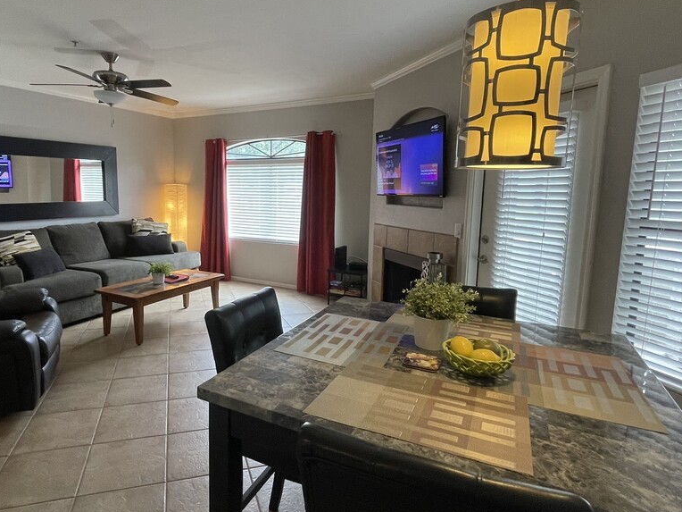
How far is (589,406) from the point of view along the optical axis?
121 cm

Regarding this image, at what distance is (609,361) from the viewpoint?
60.8 inches

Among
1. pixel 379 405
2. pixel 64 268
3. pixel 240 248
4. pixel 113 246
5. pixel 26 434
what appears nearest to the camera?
pixel 379 405

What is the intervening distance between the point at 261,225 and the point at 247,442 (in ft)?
16.1

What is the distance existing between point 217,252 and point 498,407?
5.39m

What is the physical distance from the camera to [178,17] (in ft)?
8.31

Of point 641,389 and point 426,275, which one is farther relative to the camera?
point 426,275

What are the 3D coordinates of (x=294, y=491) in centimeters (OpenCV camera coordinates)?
(-25, 116, 195)

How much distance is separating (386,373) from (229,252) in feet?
16.8

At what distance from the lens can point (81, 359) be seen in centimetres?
300

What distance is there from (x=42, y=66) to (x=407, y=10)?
3426mm

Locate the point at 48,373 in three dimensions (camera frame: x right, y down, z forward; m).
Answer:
(-1.94, 0.78, 2.36)

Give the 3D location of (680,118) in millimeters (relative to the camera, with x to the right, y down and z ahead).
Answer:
(1483, -616, 2016)

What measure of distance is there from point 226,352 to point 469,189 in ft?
7.96

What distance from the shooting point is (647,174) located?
215cm

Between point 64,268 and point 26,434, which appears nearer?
point 26,434

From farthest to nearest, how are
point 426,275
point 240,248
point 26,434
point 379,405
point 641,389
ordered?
point 240,248
point 426,275
point 26,434
point 641,389
point 379,405

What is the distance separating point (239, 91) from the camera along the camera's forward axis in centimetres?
468

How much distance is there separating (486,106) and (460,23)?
2200 mm

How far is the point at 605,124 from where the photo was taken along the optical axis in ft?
7.58

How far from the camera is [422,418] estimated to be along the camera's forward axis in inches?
41.1

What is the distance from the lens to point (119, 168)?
5.15 meters

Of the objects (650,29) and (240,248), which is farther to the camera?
(240,248)
